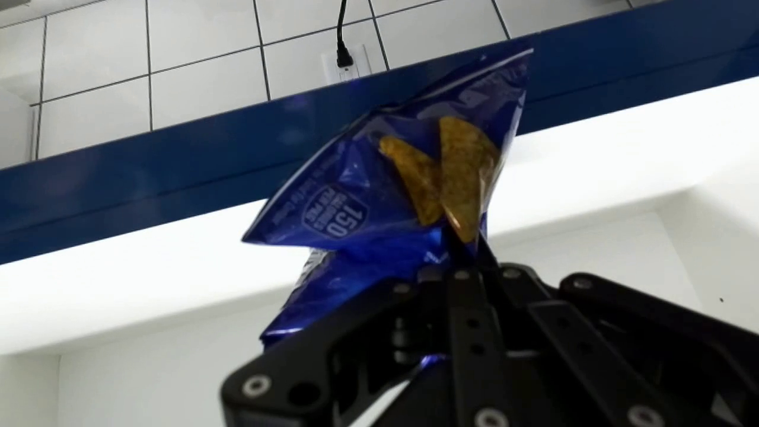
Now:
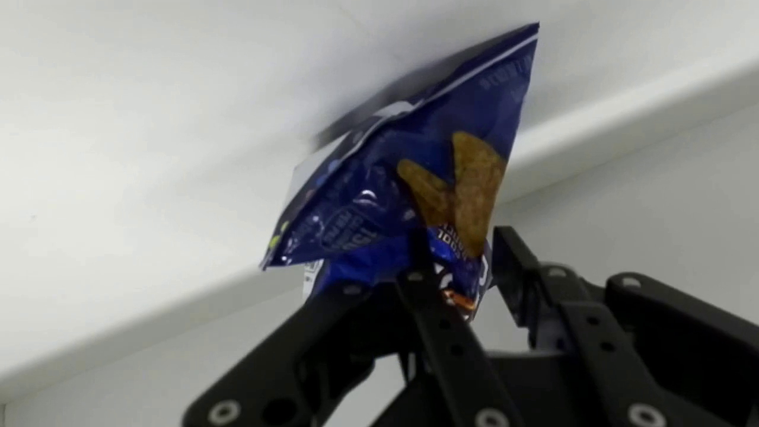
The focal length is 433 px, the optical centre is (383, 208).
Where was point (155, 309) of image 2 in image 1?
[206, 304]
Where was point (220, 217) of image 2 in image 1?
[277, 264]
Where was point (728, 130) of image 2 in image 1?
[567, 241]
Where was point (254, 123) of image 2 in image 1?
hidden
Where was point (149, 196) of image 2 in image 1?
[254, 256]
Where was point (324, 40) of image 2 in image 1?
hidden
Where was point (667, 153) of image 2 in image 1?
[532, 249]
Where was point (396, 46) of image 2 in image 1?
hidden
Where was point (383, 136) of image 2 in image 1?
moved
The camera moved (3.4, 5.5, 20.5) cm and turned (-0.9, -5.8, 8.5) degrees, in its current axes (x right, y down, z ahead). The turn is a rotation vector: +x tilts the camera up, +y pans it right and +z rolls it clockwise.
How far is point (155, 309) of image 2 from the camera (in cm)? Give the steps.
In image 1: (206, 304)
Lens distortion: small
Corrected for the turn = (206, 304) rotated by (0.9, 5.8, -8.5) degrees = (270, 315)
Disparity in x = 270 - 155 = 115 px
Pixels from centre = 270 - 383 = -113 px
Depth = (focal length * move right - pixels from centre * move ahead) / disparity = (433 * 3.4 - (-113) * 20.5) / 115 = (1472.2 - (-2316.5)) / 115 = 3788.7 / 115 = 32.9 cm
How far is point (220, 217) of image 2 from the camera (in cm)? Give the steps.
In image 1: (277, 264)
Lens distortion: small
Corrected for the turn = (277, 264) rotated by (0.9, 5.8, -8.5) degrees = (331, 268)
Disparity in x = 331 - 220 = 111 px
Pixels from centre = 331 - 383 = -52 px
Depth = (focal length * move right - pixels from centre * move ahead) / disparity = (433 * 3.4 - (-52) * 20.5) / 111 = (1472.2 - (-1066)) / 111 = 2538.2 / 111 = 22.9 cm
